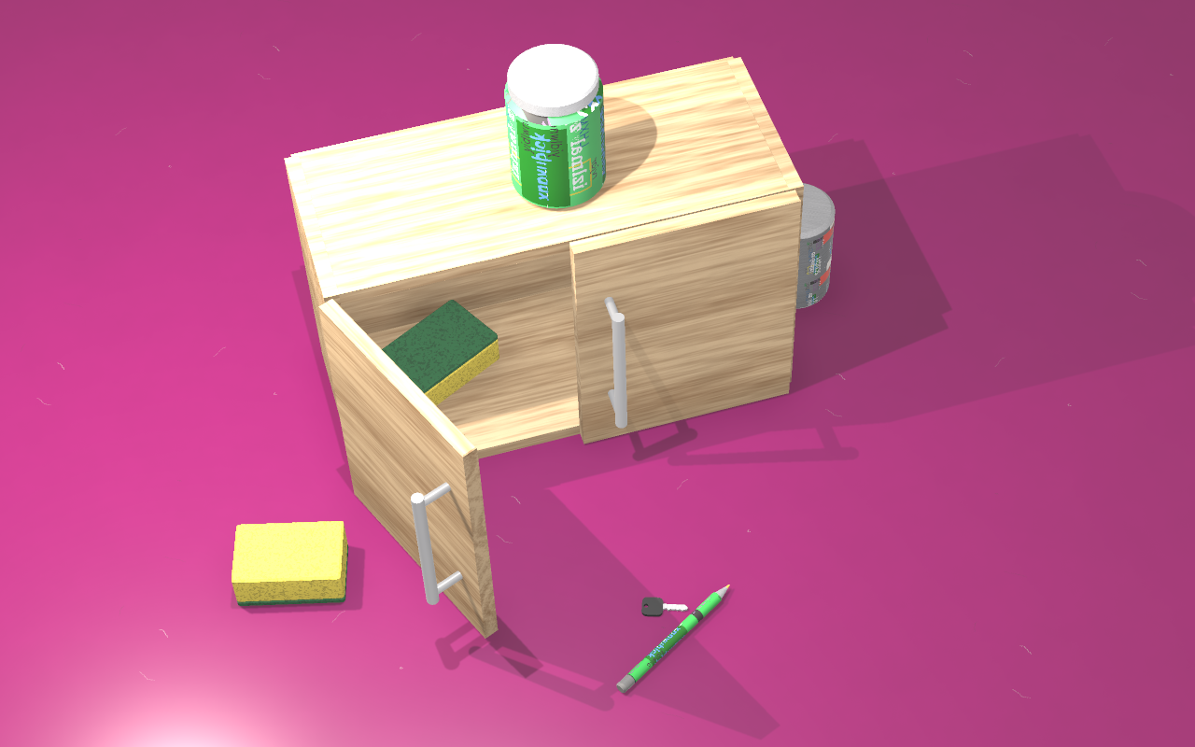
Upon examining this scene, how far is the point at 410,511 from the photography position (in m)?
1.93

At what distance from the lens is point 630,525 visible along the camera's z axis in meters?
2.02

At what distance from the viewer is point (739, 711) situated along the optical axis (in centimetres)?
189.2

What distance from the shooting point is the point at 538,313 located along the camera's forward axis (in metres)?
2.17

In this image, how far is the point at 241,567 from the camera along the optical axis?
1.95m

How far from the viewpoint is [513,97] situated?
182.1 cm

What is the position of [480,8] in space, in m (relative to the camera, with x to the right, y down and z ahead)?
(-0.131, -0.408, 2.469)

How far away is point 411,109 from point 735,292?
556mm

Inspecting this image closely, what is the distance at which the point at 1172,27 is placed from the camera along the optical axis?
2419 millimetres

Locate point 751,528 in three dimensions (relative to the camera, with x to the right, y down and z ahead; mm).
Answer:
(140, 141, 2013)

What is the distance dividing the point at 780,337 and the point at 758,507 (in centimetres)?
15.8

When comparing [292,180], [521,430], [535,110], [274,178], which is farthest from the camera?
[274,178]

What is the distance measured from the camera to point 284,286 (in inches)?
87.20

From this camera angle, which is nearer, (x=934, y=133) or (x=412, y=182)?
(x=412, y=182)

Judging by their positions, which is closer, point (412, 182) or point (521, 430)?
point (412, 182)

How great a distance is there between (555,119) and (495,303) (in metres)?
0.39

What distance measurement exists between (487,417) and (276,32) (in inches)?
24.20
